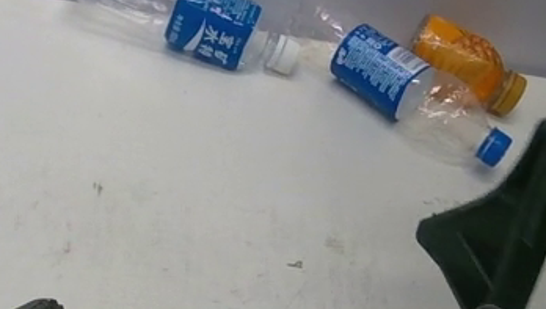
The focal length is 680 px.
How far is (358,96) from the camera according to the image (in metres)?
0.646

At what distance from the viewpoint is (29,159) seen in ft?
1.658

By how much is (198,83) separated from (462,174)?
246mm

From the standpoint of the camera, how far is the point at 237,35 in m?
0.604

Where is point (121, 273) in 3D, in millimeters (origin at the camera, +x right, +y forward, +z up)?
(-101, 452, -80)

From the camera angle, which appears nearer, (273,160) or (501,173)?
(273,160)

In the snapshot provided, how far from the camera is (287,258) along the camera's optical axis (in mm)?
493

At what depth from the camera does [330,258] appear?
1.647 ft

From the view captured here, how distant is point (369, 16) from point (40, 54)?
31.0 cm

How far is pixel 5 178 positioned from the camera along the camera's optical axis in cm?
48.8

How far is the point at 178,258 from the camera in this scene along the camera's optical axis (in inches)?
18.58

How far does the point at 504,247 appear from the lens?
0.903ft

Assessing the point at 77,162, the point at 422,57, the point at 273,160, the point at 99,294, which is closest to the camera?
the point at 99,294

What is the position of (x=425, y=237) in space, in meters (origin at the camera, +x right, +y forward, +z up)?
(0.077, 0.339, -0.042)

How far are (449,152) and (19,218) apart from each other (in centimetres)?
36.9

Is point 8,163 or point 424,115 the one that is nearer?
point 8,163

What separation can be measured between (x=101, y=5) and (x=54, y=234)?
0.785 ft

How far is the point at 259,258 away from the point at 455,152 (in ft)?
0.756

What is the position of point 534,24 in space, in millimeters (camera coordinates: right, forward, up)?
(266, 702, 131)

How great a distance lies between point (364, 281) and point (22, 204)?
0.818 feet

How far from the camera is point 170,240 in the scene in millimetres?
481

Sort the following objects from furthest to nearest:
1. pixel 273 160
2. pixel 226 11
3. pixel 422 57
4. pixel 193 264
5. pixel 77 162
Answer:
pixel 422 57
pixel 226 11
pixel 273 160
pixel 77 162
pixel 193 264

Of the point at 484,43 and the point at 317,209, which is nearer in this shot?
the point at 317,209
